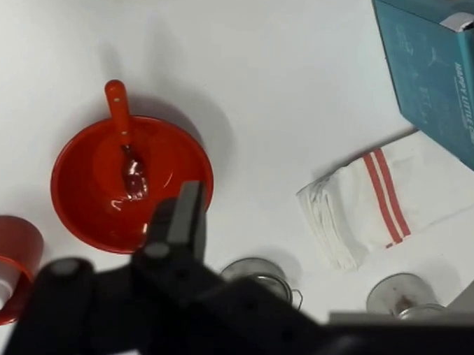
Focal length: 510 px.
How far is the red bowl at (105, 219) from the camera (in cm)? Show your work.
Actual size: about 15.8 cm
Opposite edges: (60, 219), (193, 139)
Size in pixels = sqrt((193 - 60)^2 + (219 - 139)^2) = 155 px
Distance = focal length * actual size / size in pixels = 510 * 15.8 / 155 = 52.0 cm
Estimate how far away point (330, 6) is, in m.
0.54
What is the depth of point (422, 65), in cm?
47.5
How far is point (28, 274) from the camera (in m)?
0.52
